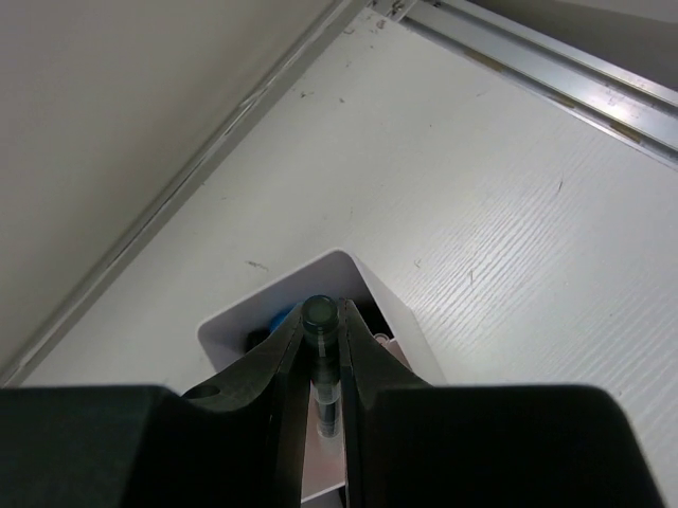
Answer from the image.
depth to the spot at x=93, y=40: 330 millimeters
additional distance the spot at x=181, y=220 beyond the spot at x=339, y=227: 69 millimeters
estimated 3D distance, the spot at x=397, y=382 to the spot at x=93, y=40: 380 millimeters
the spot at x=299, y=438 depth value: 102 millimeters
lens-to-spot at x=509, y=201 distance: 313 millimeters
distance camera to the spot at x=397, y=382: 79 millimeters
